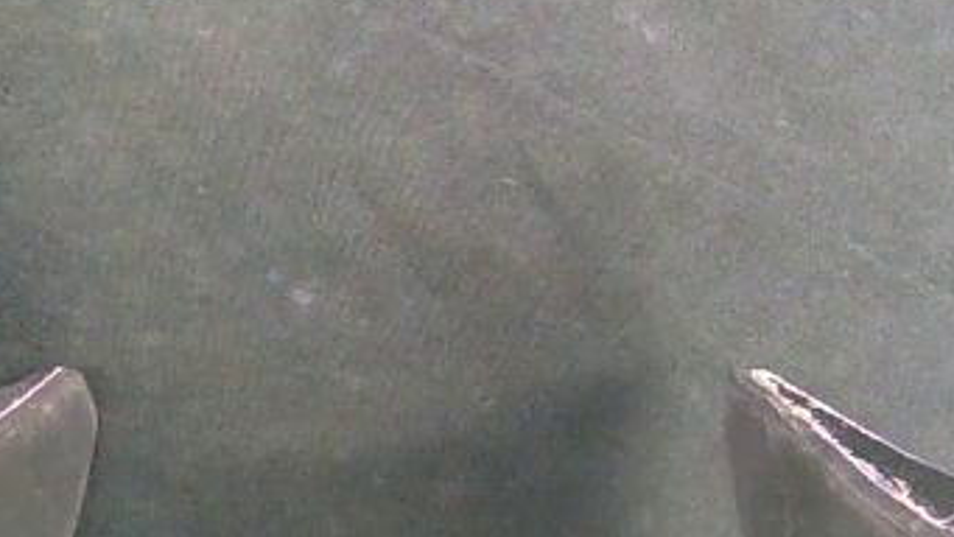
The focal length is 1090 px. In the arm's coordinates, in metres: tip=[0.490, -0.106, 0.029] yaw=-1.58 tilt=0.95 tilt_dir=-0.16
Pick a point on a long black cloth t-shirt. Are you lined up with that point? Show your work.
Long black cloth t-shirt: at (404, 4)
Spot straight below the gripper: (385, 388)
Error right in the picture ~ 0.002 m
Error up in the picture ~ 0.059 m
Picture right, in the arm's axes = (cos(yaw), sin(yaw)) = (cos(-1.58), sin(-1.58)) = (-0.009, -1.000)
Picture up, in the arm's axes = (-sin(yaw), cos(yaw)) = (1.000, -0.009)
Move = error right * picture right + error up * picture up = 0.002 * (-0.009, -1.000) + 0.059 * (1.000, -0.009) = (0.059, -0.003) m
Goal = tip + move = (0.490, -0.106) + (0.059, -0.003) = (0.549, -0.109) m
Length of the move = sqrt(0.059**2 + (-0.003)**2) = 0.059 m
Lined up (within 0.02 m)? 0.059 >= 0.02, so no
